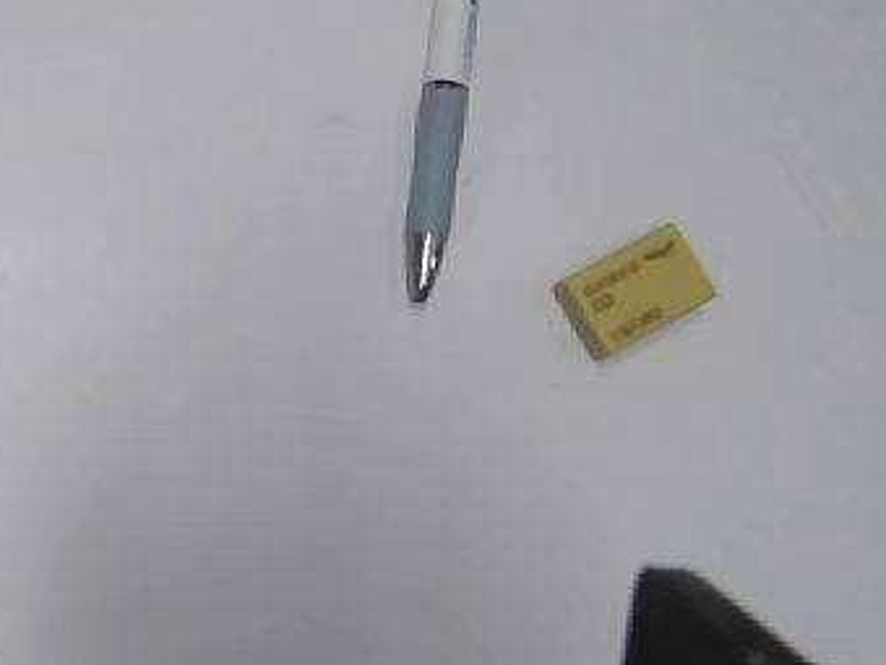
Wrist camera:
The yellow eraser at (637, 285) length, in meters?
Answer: 0.035
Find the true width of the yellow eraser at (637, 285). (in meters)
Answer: 0.021
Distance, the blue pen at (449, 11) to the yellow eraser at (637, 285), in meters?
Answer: 0.081
